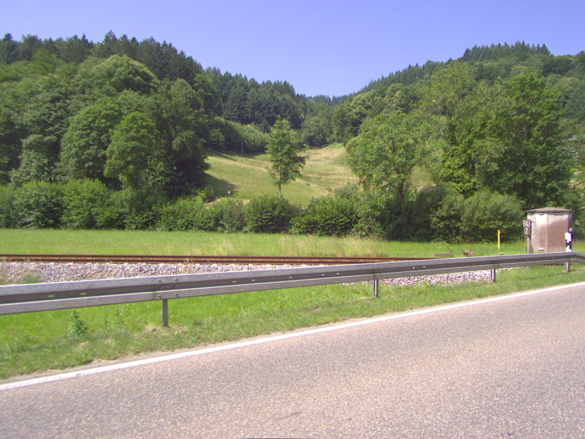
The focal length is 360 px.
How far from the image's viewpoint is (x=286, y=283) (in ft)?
18.9

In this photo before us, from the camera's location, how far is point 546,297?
7270mm

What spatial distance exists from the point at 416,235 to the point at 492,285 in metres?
28.8

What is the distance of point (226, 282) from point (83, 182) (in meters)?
47.6

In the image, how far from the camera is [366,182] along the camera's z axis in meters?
34.5

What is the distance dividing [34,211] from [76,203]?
15.2 ft

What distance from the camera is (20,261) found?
10.8 m

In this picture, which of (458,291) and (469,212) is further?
(469,212)

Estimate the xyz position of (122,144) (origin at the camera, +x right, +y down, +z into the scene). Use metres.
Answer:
(-19.90, -8.47, 41.42)

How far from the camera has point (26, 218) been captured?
4252cm

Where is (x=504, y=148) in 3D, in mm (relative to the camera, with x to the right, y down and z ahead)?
(23329, -7553, 40851)

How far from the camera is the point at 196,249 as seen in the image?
1698cm

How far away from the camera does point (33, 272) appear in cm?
1087

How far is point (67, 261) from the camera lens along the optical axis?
41.4 feet

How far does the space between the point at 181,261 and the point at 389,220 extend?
28029mm

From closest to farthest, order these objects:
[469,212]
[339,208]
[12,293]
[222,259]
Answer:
[12,293] → [222,259] → [469,212] → [339,208]

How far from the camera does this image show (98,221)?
43696 mm

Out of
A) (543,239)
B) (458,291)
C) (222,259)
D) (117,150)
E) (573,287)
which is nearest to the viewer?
(458,291)

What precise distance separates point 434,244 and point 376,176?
812 centimetres

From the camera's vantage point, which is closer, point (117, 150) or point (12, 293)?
point (12, 293)

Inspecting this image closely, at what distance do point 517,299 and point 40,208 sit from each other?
167 ft

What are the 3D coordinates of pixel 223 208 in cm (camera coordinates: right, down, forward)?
(-816, -125, 4188)

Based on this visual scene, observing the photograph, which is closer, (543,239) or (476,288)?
(476,288)
